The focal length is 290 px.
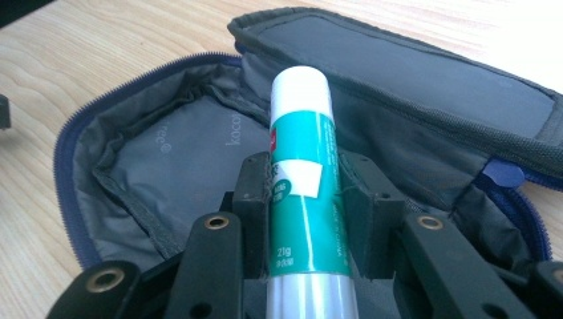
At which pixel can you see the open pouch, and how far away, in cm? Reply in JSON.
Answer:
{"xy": [179, 160], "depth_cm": 17.6}

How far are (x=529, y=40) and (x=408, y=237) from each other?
24.0 centimetres

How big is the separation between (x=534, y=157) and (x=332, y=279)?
9.5cm

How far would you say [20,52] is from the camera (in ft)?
0.954

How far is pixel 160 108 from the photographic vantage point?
19.2 cm

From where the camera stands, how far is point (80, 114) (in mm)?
156

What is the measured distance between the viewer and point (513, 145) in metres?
0.110

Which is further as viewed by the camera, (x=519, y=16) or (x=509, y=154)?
(x=519, y=16)

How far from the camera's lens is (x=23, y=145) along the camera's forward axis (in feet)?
0.699

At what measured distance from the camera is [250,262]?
7.6 cm

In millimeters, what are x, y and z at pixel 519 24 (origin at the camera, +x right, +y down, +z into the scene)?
(188, -106, 226)

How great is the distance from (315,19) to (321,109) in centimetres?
15.0

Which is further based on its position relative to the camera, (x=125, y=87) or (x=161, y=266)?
(x=125, y=87)

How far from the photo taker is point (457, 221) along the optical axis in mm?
136

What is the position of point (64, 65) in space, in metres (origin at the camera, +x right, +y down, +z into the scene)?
(-0.202, -0.087, 0.268)

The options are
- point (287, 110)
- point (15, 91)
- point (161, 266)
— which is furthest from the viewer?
point (15, 91)

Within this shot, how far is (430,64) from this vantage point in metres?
0.175

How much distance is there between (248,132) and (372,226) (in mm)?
123
